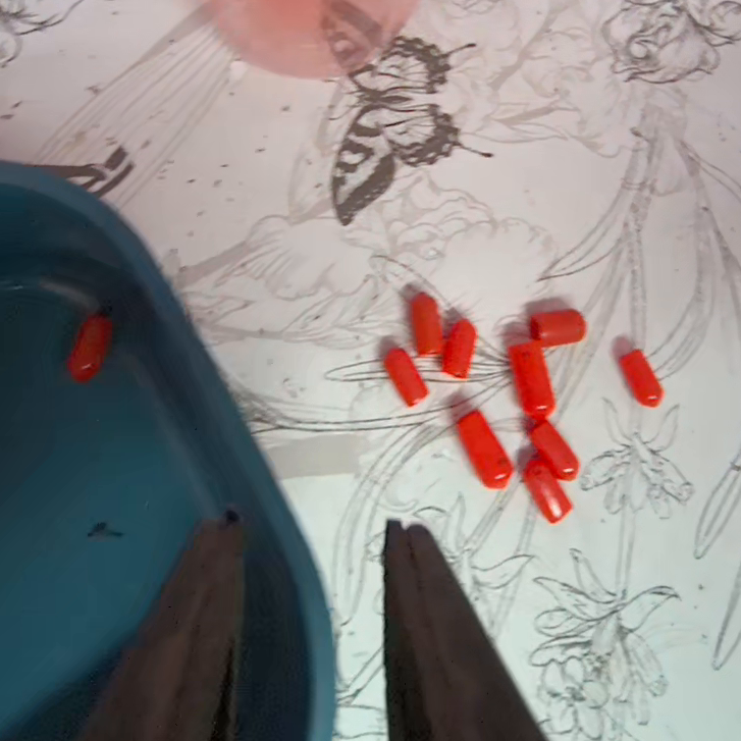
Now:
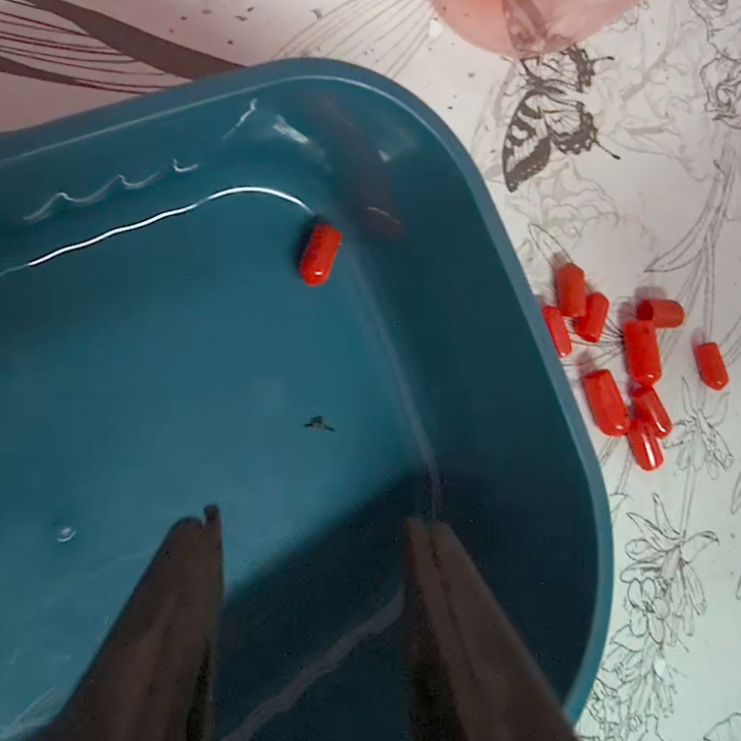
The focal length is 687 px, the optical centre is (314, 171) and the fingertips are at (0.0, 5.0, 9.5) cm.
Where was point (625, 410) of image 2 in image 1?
[511, 454]
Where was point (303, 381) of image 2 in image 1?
[80, 489]
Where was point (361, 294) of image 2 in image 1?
[143, 376]
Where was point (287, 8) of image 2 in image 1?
[59, 93]
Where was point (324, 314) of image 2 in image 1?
[102, 409]
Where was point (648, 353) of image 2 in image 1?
[539, 379]
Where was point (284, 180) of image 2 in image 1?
[39, 274]
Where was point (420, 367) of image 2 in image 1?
[211, 450]
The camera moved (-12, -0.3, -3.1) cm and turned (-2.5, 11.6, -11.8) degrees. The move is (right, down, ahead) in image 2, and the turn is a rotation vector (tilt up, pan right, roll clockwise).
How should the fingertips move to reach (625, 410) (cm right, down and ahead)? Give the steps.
Same point in image 1: (511, 454)
Lens distortion: small
Corrected for the turn = (511, 454) rotated by (2.5, -11.6, 11.8) degrees = (310, 431)
Parallax in x = 310 - 625 = -315 px
Pixels from centre = 310 - 314 = -4 px
Depth = (focal length * move right - pixels from centre * move ahead) / parallax = (687 * (-12) - (-4) * (-3.1)) / (-315) = (-8244 - 12.4) / (-315) = -8256.4 / (-315) = 26.2 cm
Right of the camera ~ 11.9 cm
Down from the camera ~ 8.5 cm
From the fingertips = (right, down, depth) - fingertips = (11.9, 8.5, 26.2) - (0.0, 5.0, 9.5) = (11.9, 3.5, 16.7) cm
Between the fingers? no
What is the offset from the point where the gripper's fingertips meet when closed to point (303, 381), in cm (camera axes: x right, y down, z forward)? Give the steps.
Same point in image 1: (80, 489)
Lens distortion: small
Corrected for the turn = (80, 489) rotated by (2.5, -11.6, 11.8) degrees = (-147, 411)
Parallax in x = -147 - 303 = -450 px
Pixels from centre = -147 - 314 = -461 px
Depth = (focal length * move right - pixels from centre * move ahead) / parallax = (687 * (-12) - (-461) * (-3.1)) / (-450) = (-8244 - 1429.1) / (-450) = -9673.1 / (-450) = 21.5 cm
Right of the camera ~ -0.3 cm
Down from the camera ~ 6.2 cm
From the fingertips = (right, down, depth) - fingertips = (-0.3, 6.2, 21.5) - (0.0, 5.0, 9.5) = (-0.3, 1.2, 12.0) cm
Between the fingers? no
